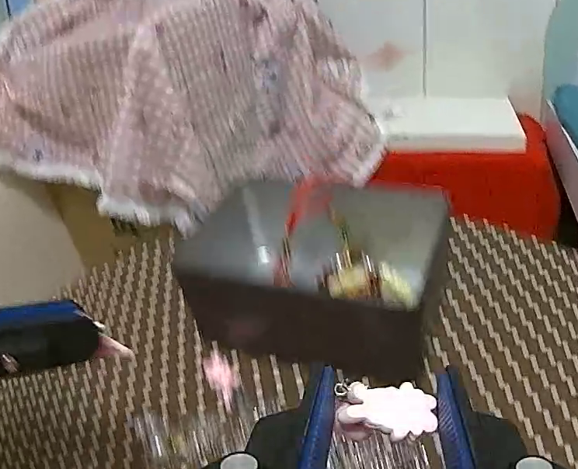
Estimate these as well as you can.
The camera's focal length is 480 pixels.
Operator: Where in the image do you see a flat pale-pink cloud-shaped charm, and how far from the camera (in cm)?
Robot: [390, 411], 12 centimeters
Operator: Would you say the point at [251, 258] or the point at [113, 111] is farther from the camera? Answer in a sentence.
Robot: Between the point at [251, 258] and the point at [113, 111], the object deeper in the scene is the point at [113, 111].
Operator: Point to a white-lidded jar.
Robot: The camera can't see the white-lidded jar from here.
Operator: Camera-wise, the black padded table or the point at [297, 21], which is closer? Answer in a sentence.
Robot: I'd need a view that shows the black padded table, and this one doesn't.
